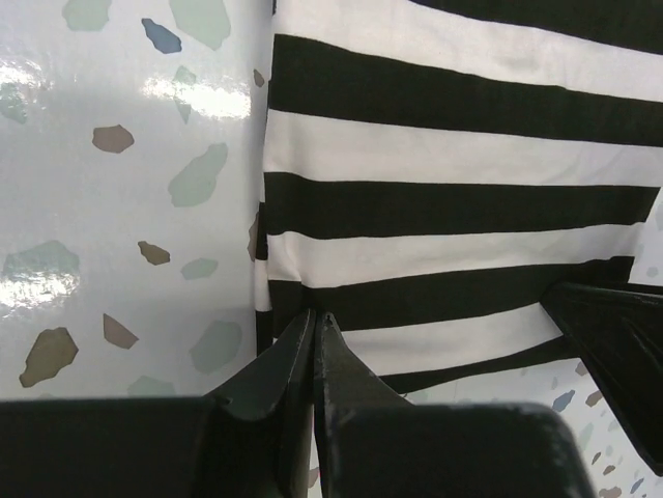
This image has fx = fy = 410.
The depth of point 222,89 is 12 cm.
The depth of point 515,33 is 15 cm.
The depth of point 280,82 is 13 cm.
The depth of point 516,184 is 17 cm.
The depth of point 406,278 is 16 cm.
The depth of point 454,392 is 20 cm.
